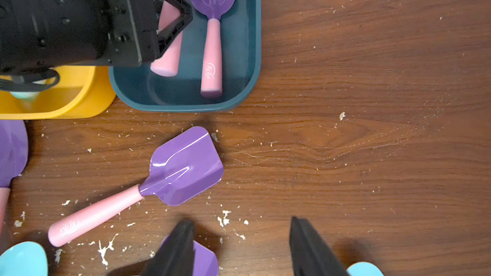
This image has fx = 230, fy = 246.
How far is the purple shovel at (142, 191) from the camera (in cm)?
25.1
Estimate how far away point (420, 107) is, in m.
0.285
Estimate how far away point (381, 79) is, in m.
0.296
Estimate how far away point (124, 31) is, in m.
0.149
